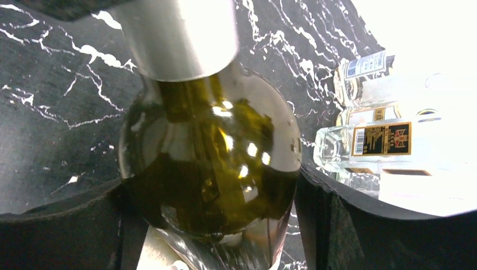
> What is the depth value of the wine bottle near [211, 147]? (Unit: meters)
About 0.074 meters.
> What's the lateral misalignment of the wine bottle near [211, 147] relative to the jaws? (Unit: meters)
Left: 0.001 meters.
